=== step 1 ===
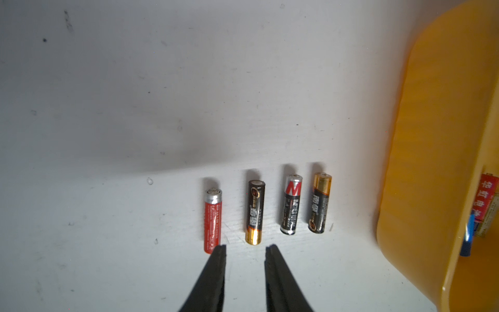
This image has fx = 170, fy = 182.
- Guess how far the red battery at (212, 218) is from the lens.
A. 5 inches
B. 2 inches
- A
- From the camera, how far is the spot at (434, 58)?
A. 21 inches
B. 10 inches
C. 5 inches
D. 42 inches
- C
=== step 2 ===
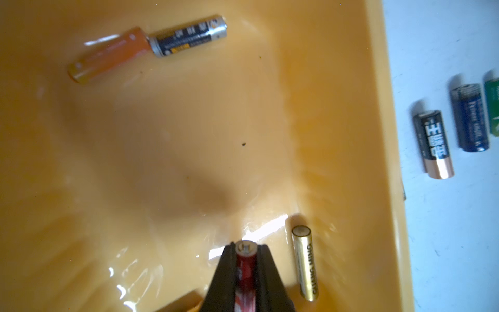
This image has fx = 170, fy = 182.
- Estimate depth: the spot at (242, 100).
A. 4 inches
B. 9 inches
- A
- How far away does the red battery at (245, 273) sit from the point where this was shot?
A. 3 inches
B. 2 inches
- A
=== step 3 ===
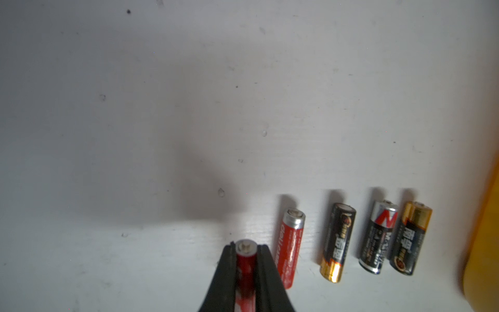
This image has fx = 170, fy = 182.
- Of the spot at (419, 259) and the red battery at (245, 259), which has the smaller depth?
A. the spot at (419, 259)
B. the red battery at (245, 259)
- B
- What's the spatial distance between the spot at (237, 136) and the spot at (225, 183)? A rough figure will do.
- 1 inch
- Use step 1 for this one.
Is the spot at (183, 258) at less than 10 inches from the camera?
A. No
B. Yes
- B
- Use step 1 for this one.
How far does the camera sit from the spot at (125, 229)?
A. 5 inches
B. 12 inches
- A
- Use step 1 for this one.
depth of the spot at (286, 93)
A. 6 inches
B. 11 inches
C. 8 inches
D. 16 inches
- A
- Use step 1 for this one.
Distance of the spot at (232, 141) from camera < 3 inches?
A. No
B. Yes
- A
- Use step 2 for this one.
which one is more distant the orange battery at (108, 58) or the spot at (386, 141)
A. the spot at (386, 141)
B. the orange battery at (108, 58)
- B
